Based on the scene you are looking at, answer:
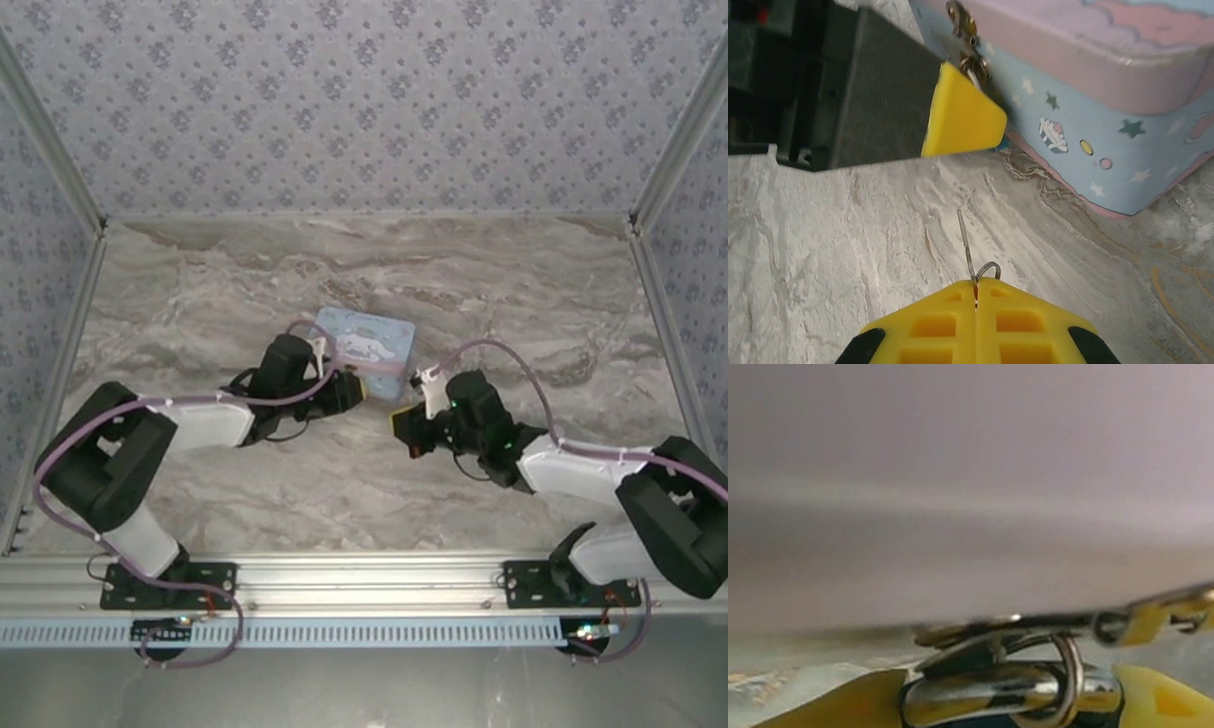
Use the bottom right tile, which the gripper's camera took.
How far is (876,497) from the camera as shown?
0.039 metres

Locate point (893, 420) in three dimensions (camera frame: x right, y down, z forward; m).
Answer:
(-0.004, -0.007, 0.040)

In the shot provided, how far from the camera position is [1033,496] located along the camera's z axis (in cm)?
4.6

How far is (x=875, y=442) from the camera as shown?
0.039 meters

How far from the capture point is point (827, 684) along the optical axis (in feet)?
0.463

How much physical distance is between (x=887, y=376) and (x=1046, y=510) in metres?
0.013

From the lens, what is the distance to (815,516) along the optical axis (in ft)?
0.125

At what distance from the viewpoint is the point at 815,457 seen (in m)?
0.037

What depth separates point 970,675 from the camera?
76mm

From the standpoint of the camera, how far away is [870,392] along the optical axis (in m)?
0.040

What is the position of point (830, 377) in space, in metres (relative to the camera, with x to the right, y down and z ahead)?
(-0.008, -0.009, 0.038)

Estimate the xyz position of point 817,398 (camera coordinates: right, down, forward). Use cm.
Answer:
(-0.8, -0.8, 3.7)

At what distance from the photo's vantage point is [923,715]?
0.248 ft
